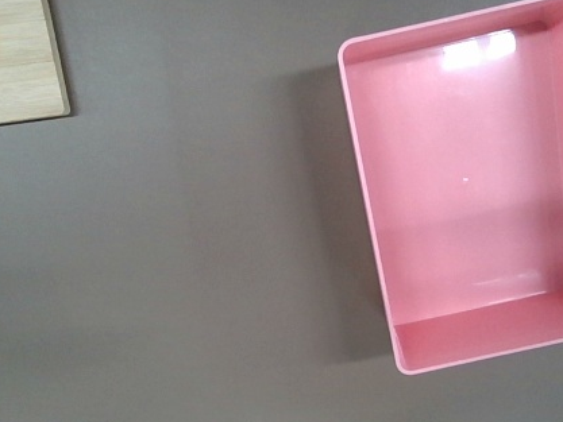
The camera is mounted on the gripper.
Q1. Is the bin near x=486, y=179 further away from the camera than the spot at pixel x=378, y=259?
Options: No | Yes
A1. Yes

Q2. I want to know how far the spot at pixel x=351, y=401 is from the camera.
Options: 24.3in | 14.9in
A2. 24.3in

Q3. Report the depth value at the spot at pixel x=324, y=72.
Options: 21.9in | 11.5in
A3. 21.9in

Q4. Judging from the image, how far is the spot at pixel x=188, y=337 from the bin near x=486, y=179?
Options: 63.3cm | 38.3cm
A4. 38.3cm

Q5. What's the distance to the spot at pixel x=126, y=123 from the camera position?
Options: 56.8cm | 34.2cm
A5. 56.8cm

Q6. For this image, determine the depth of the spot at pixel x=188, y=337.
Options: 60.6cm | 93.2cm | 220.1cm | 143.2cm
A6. 60.6cm

